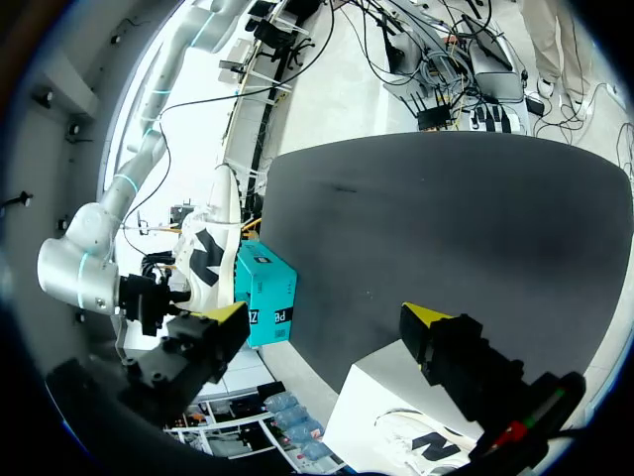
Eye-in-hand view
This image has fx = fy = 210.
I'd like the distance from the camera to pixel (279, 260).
75.8 cm
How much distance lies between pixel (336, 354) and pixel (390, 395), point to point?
32.3 cm
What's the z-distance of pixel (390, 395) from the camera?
20.6 cm
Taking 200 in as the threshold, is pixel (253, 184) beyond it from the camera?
nope
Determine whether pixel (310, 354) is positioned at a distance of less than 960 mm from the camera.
yep
